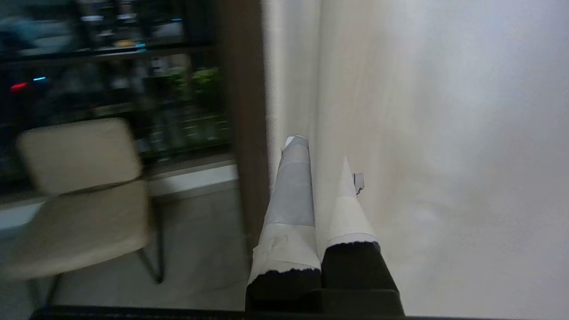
Tell me which of the spot at pixel (202, 182) and the spot at pixel (198, 248) is more distant from the lens. Answer in JSON. -> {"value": "spot at pixel (202, 182)"}
Can you measure the spot at pixel (110, 185) to the spot at pixel (202, 182)? (in feet) Answer in JSON. -> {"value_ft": 2}
Which of the spot at pixel (199, 177) and the spot at pixel (122, 207) is at the front, depth-wise? Answer in JSON. -> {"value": "spot at pixel (122, 207)"}
So how far away from us is the spot at pixel (110, 185) in this picture? (in feet) Answer in JSON. -> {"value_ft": 5}
How far is the spot at pixel (110, 108) from the spot at pixel (198, 248)? (in feet) Answer in JSON. -> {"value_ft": 3}
Can you estimate how far the spot at pixel (199, 177) is from the spot at pixel (52, 164)? (in feet) Answer in JSON. -> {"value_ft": 3}
